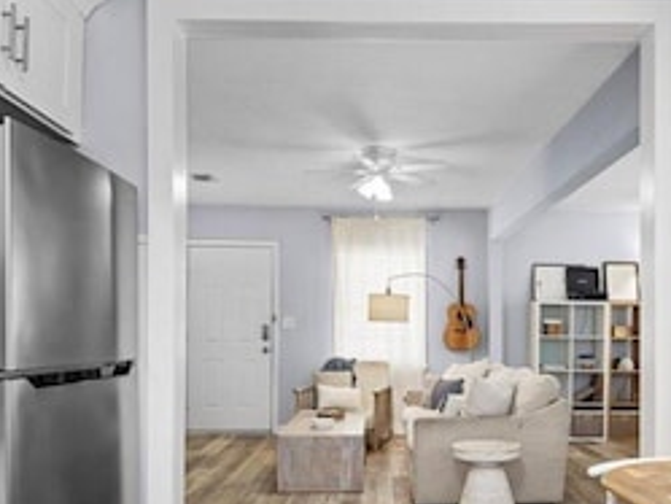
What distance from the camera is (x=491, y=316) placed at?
8.74 meters

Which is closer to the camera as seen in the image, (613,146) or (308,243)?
(613,146)

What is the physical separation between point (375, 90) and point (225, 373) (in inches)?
189

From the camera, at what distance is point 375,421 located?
7.51 metres

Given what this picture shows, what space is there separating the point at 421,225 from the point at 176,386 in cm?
617

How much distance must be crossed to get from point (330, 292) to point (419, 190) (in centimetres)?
170

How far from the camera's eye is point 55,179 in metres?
2.22

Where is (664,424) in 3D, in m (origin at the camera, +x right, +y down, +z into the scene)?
(1.22, 0.63, 2.86)

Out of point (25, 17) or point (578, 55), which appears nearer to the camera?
point (25, 17)

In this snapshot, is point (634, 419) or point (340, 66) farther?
point (634, 419)

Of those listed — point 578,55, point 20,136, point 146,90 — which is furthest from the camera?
point 578,55

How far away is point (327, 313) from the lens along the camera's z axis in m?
8.90

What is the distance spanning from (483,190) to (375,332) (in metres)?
2.03

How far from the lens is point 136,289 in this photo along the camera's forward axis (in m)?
2.87

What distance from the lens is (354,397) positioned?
23.9ft

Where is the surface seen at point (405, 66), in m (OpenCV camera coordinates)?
(0.38, -0.94, 4.43)

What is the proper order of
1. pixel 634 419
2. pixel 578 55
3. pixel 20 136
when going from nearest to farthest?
pixel 20 136, pixel 578 55, pixel 634 419

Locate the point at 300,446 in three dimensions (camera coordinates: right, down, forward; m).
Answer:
(-0.23, 1.37, 5.64)

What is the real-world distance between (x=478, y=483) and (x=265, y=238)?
4.98 metres

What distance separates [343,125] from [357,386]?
3.35 meters

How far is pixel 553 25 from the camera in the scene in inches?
121

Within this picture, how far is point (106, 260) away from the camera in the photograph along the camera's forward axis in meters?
2.54

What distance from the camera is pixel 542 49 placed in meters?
4.07
